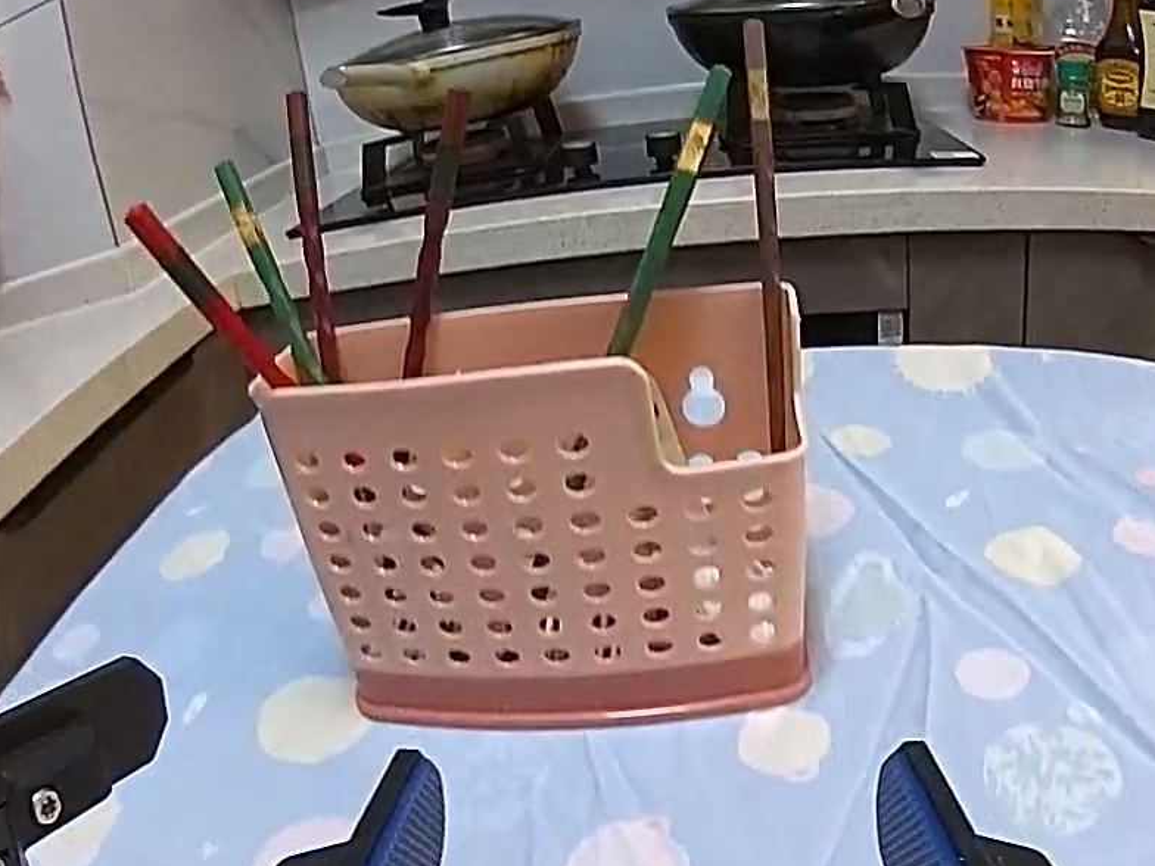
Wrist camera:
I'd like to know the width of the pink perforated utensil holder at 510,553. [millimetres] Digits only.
176
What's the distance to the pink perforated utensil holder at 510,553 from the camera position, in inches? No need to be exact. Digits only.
12
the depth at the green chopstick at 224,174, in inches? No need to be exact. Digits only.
12
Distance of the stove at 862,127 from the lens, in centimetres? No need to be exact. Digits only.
95
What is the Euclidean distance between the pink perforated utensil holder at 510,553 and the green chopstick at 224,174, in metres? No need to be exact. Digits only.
0.19
